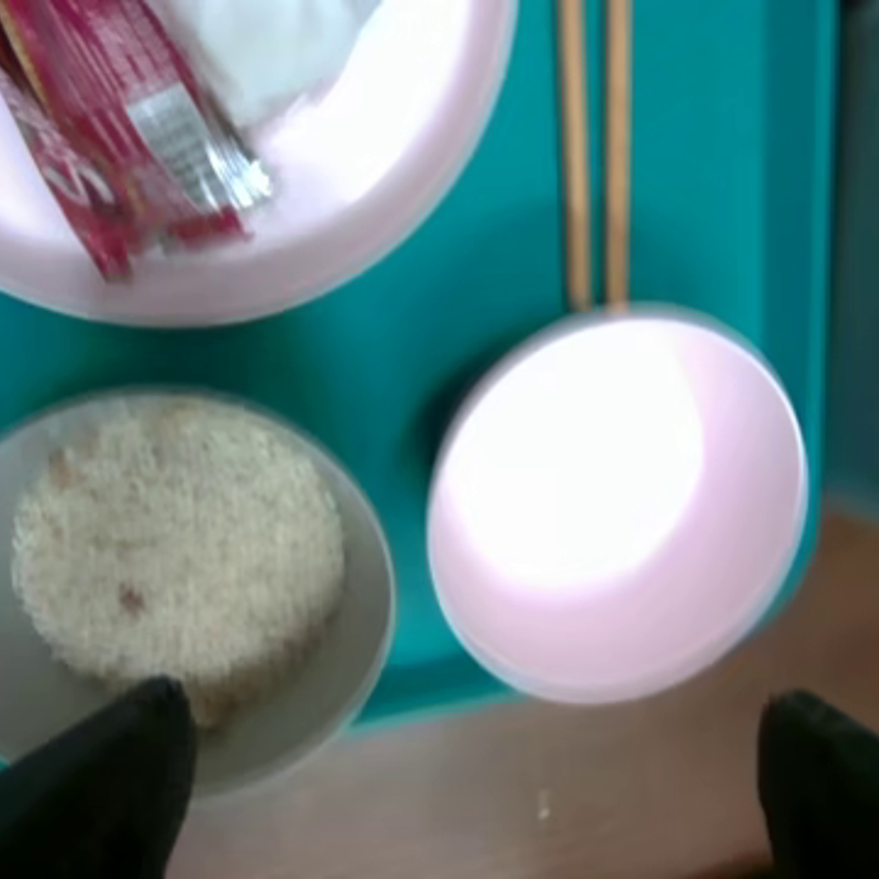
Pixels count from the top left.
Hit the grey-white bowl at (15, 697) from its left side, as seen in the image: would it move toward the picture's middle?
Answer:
yes
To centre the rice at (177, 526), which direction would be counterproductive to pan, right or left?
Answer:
right
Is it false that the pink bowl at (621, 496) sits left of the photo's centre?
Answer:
yes
